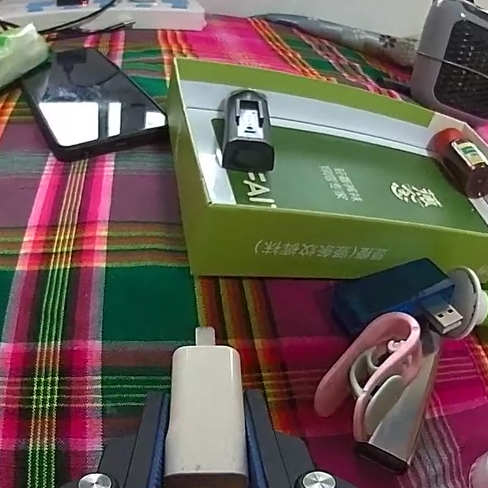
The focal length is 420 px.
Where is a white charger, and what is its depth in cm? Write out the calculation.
Location: (205, 431)
Opposite edges: (167, 422), (245, 422)
Apparent size = 245 - 167 = 78 px
True size ≈ 1.9 cm
Distance from the camera = focal length × true size / apparent size = 420 × 1.9 / 78 = 10.2 cm
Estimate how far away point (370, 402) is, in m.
0.122
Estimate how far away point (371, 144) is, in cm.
26.4
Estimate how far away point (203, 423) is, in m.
0.100
